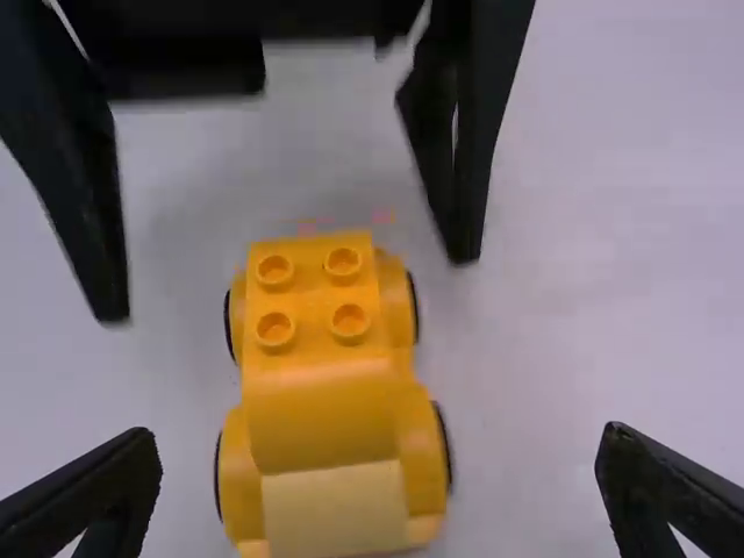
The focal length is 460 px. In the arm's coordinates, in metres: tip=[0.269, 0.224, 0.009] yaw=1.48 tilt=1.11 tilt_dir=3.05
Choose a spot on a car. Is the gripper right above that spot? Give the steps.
Car: pixel (321, 407)
Going straight down, the gripper lands at: (376, 465)
Error right in the image ≈ -0.012 m
Error up in the image ≈ 0.009 m
Image right, in the arm's axes = (cos(yaw), sin(yaw)) = (cos(1.48), sin(1.48)) = (0.091, 0.996)
Image up, in the arm's axes = (-sin(yaw), cos(yaw)) = (-0.996, 0.091)
Move = error right · image right + error up · image up = -0.012 · (0.091, 0.996) + 0.009 · (-0.996, 0.091) = (-0.010, -0.011) m
New position = tip + move = (0.269, 0.224) + (-0.010, -0.011) = (0.259, 0.213) m
Length of the move = √((-0.010)² + (-0.011)²) = 0.015 m
Lined up (within 0.02 m)? 0.015 < 0.02, so yes
